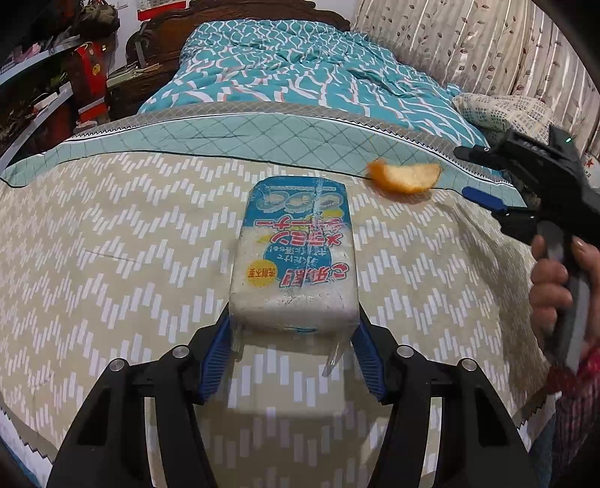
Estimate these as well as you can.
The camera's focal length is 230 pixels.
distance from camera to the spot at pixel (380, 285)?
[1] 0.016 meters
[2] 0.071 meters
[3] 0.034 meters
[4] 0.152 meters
4
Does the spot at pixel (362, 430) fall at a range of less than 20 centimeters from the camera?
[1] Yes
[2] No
1
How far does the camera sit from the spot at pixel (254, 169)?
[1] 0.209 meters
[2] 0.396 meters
1
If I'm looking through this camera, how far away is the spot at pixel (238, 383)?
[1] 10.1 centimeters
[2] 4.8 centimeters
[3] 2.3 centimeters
1
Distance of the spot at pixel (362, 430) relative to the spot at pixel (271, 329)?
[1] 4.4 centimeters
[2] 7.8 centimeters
2
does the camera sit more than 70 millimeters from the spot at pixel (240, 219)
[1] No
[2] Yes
2
